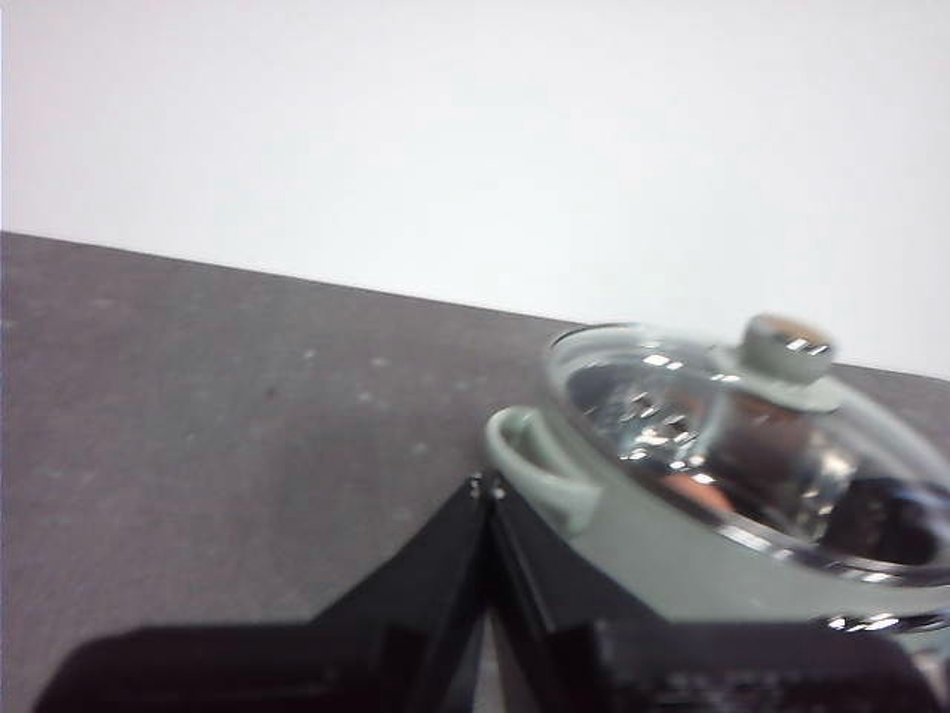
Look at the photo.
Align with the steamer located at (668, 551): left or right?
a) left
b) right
b
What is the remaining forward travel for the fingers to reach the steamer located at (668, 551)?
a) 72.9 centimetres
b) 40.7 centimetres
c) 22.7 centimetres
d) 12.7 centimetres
d
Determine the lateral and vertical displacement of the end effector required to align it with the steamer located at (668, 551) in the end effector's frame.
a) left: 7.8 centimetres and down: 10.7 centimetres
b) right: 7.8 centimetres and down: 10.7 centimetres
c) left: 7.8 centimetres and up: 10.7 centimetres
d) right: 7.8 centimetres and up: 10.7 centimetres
b
